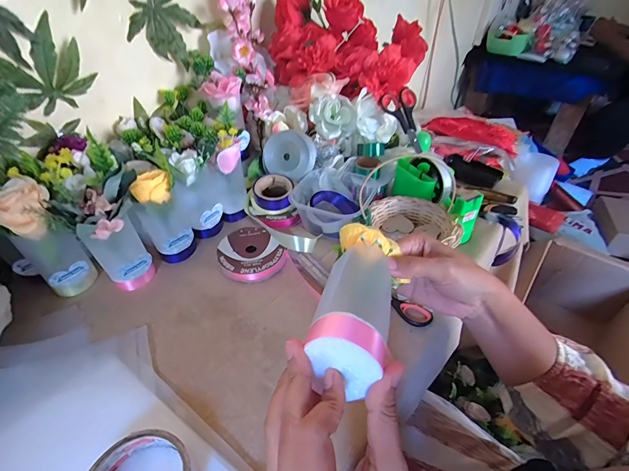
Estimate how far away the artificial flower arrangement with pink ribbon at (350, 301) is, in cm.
25.5
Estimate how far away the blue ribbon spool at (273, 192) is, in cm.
52.9
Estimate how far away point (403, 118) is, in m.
0.55
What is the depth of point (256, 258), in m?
0.46
